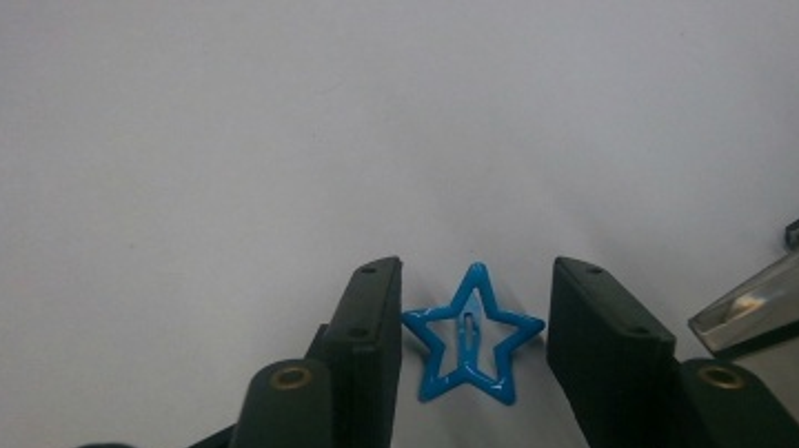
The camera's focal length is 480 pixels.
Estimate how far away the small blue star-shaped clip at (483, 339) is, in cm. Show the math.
Physical size ≈ 2.6 cm
Endpoints: (422, 383), (518, 315)
Apparent size = √((518 − 422)² + (383 − 315)²) = 118 px
Depth = focal length × physical size ÷ apparent size = 480 × 2.6 ÷ 118 = 10.6 cm
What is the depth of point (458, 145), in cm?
13.2
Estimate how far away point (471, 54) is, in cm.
14.6
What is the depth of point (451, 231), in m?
0.122
